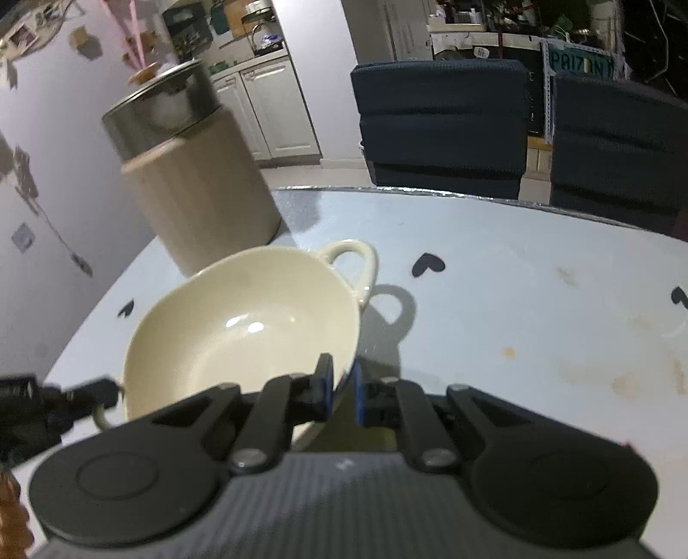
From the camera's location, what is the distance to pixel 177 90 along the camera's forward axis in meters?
0.208

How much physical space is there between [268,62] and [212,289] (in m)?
2.225

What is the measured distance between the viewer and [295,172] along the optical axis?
91.06 inches

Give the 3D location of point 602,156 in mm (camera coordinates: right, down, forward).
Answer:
(528, -279, 450)

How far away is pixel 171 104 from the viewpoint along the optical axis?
21.2 cm

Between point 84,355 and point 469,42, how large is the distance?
1.968 meters

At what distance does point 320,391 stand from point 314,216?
296 millimetres

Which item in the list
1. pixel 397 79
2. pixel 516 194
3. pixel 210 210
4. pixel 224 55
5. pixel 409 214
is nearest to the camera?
pixel 210 210

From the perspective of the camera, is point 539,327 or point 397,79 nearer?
point 539,327

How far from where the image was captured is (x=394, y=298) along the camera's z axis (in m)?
0.259

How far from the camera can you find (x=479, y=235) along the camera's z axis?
0.284m

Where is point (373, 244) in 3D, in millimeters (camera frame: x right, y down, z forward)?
(28, -47, 309)

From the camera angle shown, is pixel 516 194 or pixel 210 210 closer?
pixel 210 210

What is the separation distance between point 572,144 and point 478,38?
1.285m

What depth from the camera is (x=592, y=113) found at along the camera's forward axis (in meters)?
0.403

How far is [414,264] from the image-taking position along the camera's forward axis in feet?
0.916

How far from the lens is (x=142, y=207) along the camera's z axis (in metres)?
0.281

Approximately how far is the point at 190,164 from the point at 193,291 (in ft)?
0.413

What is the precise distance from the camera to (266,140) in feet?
7.519

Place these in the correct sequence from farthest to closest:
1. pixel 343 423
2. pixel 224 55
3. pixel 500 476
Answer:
pixel 224 55 > pixel 343 423 > pixel 500 476

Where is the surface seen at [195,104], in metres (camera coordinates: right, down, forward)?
(-0.135, -0.170, 0.230)

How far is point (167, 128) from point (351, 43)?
1.737m

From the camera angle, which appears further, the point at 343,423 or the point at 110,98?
the point at 110,98
